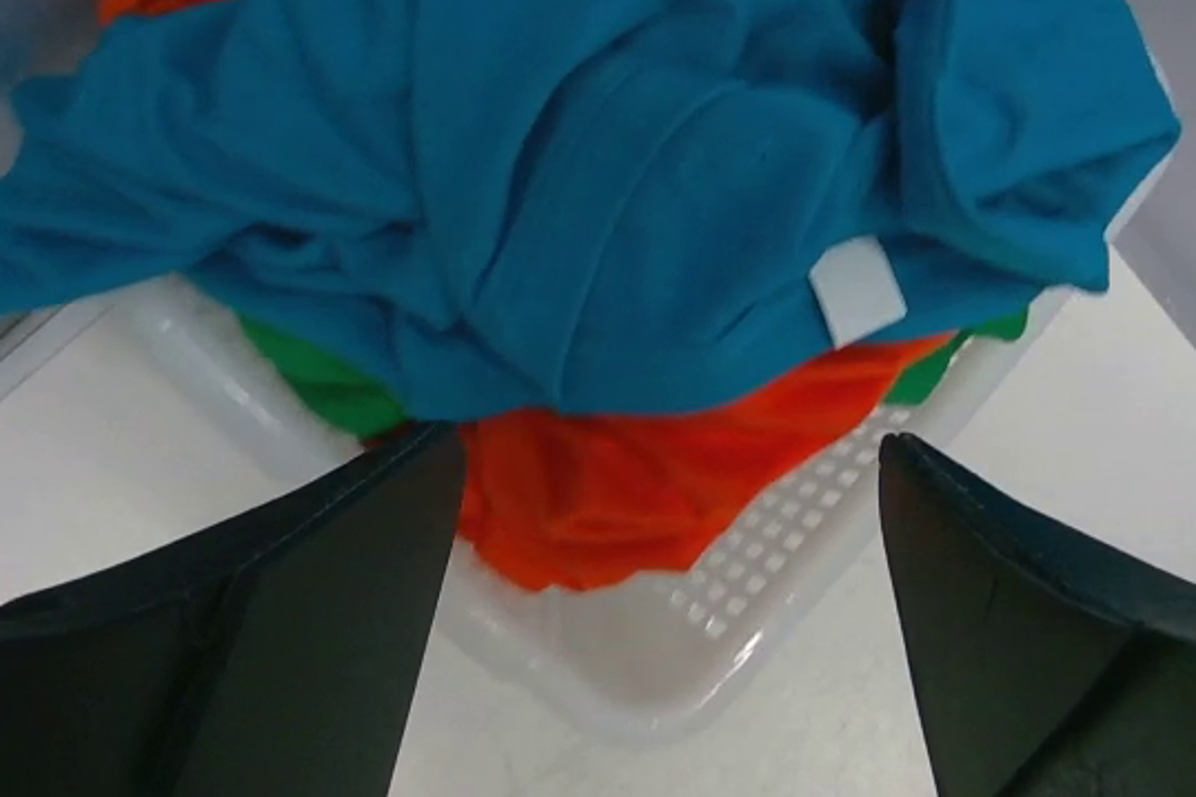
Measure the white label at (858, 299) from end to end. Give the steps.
Real size ≈ 2.5 cm
Opposite edges: (837, 244), (873, 335)
Size in pixels = sqrt((873 - 837)^2 + (335 - 244)^2) = 98 px
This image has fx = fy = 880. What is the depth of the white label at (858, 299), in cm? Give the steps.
Depth = focal length * real size / size in pixels = 880 * 2.5 / 98 = 22.4 cm
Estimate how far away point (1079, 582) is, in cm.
8.3
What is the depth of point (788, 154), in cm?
18.7
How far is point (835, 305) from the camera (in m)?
0.218
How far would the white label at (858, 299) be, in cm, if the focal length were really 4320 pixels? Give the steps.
Depth = focal length * real size / size in pixels = 4320 * 2.5 / 98 = 110.2 cm
